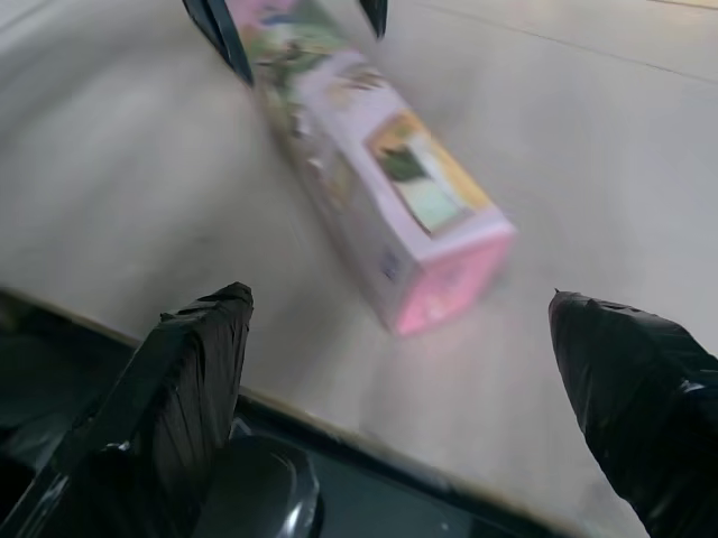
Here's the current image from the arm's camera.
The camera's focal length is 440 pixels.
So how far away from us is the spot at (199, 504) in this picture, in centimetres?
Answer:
I'd estimate 6.8 cm.
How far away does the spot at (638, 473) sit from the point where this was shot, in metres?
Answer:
That's 0.068 m.
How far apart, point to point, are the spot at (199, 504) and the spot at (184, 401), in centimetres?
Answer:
roughly 1.8 cm
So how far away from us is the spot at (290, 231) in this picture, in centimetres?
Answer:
21.7 cm or so.
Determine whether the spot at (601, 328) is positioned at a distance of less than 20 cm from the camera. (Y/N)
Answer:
Y
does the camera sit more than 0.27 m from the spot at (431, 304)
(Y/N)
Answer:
N
